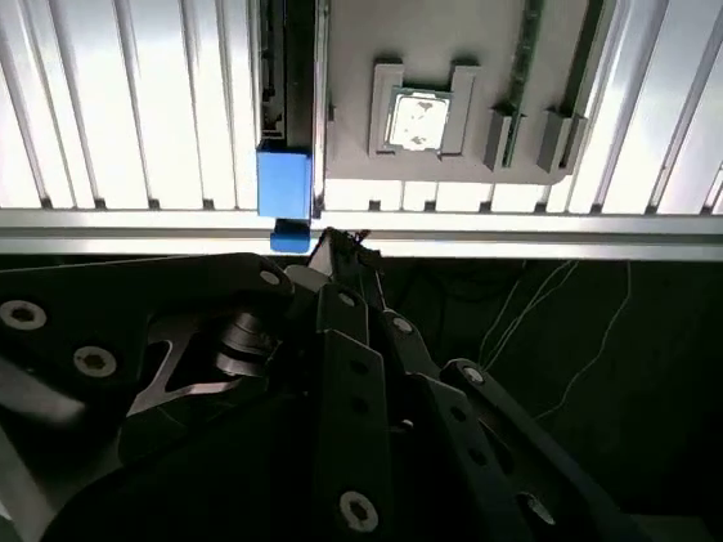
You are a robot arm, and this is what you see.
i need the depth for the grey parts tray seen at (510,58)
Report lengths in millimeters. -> 304 mm
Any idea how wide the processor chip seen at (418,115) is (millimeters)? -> 35 mm
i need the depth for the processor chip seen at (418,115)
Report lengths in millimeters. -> 312 mm
